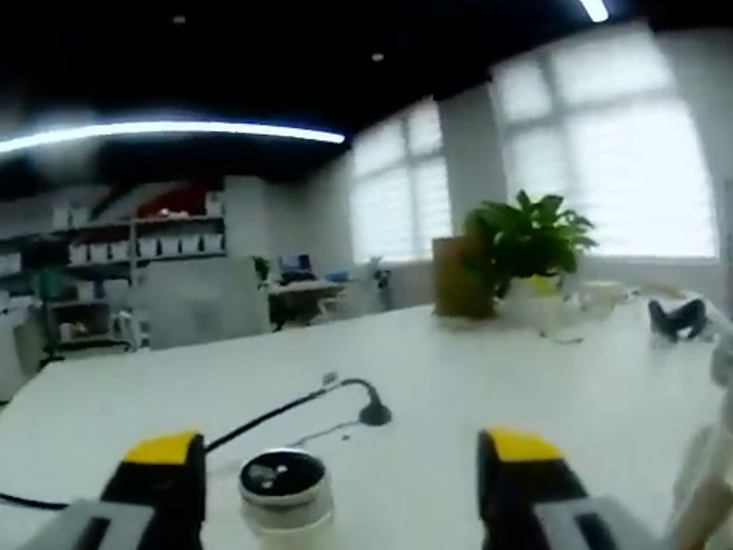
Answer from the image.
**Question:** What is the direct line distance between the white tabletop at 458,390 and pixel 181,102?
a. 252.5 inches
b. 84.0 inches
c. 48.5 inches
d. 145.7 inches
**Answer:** d

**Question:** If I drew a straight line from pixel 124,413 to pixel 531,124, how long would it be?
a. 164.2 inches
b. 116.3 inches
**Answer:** b

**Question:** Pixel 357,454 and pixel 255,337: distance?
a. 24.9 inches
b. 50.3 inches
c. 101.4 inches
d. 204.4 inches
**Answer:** a

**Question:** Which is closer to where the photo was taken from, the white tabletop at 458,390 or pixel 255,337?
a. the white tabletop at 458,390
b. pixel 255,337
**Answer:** a

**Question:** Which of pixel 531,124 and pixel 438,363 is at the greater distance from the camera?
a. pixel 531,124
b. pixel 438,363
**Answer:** a

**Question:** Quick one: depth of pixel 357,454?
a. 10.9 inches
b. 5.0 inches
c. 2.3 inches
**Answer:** a

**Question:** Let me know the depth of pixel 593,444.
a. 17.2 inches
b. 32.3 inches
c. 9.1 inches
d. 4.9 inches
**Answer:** c

